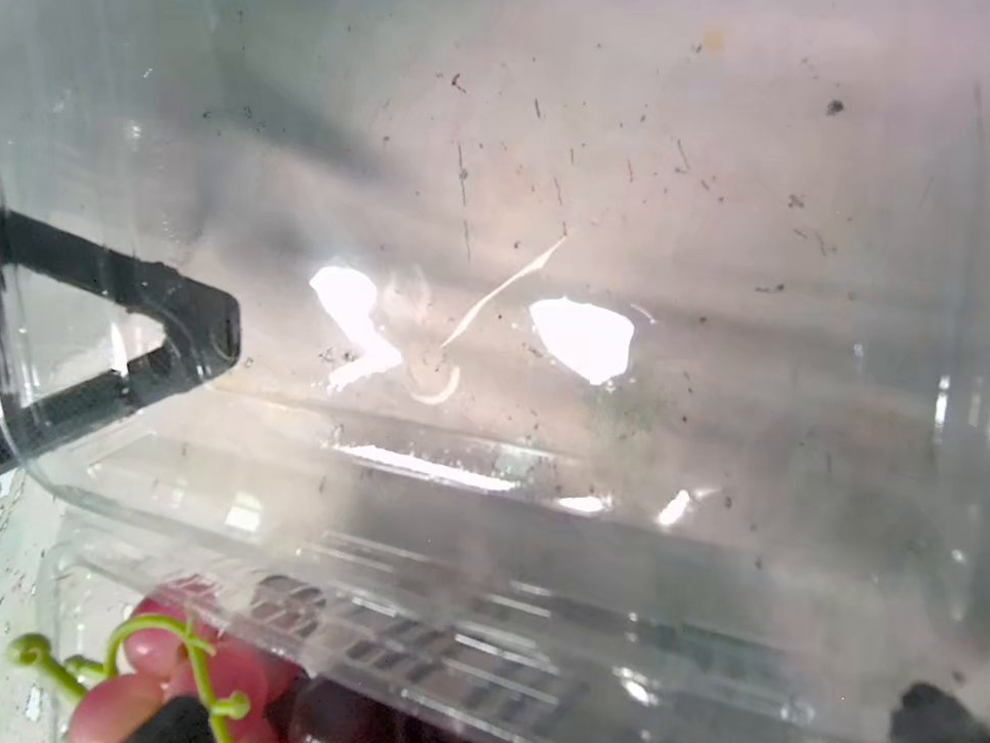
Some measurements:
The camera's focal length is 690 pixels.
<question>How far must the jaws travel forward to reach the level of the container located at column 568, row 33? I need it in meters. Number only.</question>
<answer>0.133</answer>
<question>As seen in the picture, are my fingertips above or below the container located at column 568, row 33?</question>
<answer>below</answer>
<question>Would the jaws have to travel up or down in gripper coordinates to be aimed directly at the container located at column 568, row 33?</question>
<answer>up</answer>
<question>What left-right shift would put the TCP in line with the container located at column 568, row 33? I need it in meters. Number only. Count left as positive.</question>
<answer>-0.009</answer>
